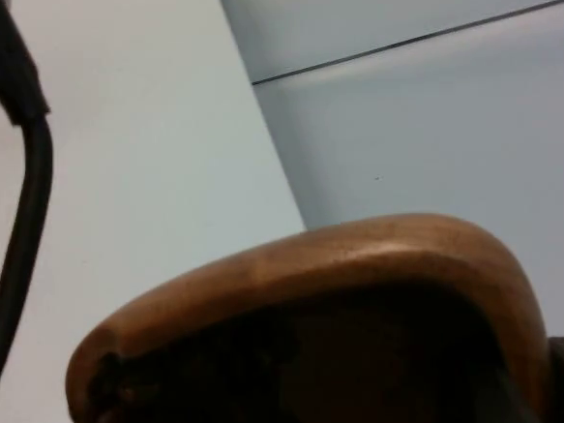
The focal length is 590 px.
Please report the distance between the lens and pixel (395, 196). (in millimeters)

~547 mm

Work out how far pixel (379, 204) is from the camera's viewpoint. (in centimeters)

~56 cm

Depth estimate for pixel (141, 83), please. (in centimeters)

~44 cm

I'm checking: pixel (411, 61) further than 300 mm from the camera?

yes

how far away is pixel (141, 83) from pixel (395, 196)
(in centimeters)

~25 cm

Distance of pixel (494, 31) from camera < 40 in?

yes

